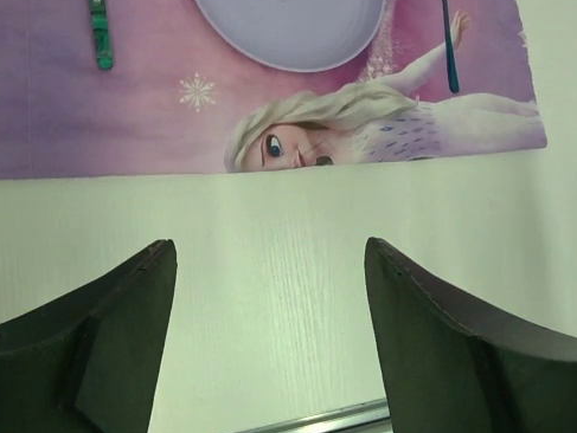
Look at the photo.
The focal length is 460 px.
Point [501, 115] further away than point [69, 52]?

yep

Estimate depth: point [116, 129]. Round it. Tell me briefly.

Seen from the camera, point [116, 129] lies at a depth of 37 cm.

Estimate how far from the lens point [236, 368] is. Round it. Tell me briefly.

From where the picture was taken, point [236, 368] is about 40 cm away.

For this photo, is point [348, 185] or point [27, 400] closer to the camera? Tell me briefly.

Comparing point [348, 185] with point [27, 400], the nearer to the camera is point [27, 400].

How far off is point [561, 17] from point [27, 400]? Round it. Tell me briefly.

Measured in 3D, the distance from point [27, 400] to point [561, 17] is 69 cm.

